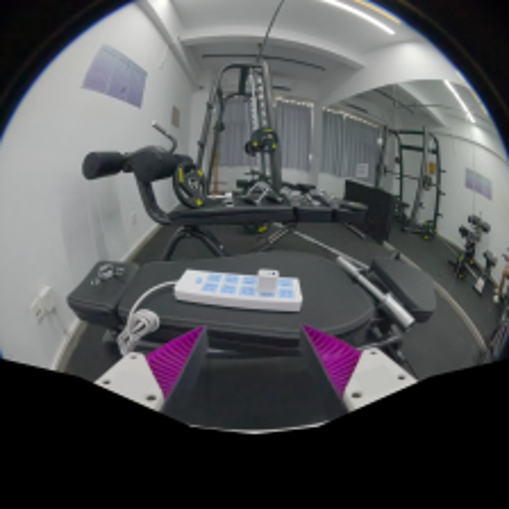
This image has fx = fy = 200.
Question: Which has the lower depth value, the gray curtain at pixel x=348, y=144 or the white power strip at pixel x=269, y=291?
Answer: white power strip

